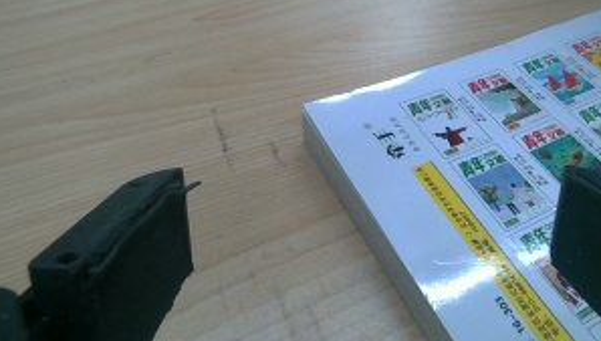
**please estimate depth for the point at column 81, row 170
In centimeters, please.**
20.3

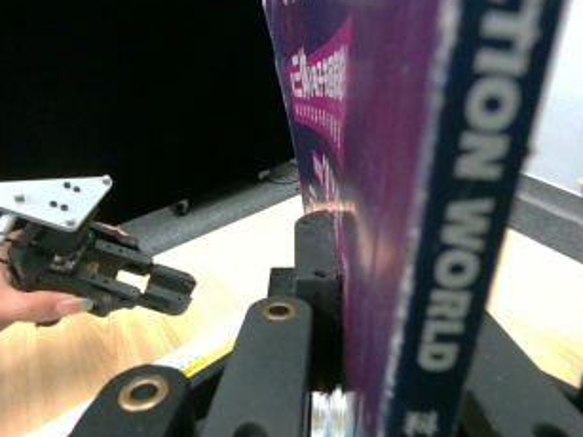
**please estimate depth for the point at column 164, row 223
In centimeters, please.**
173.1

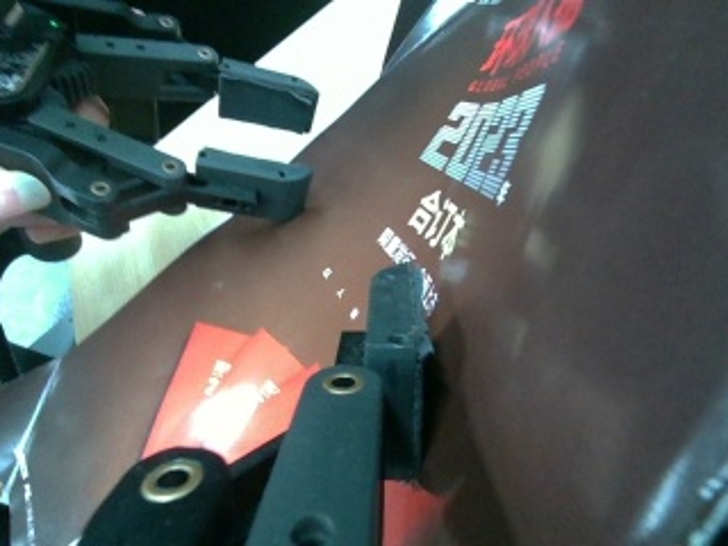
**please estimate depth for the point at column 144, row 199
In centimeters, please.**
16.6

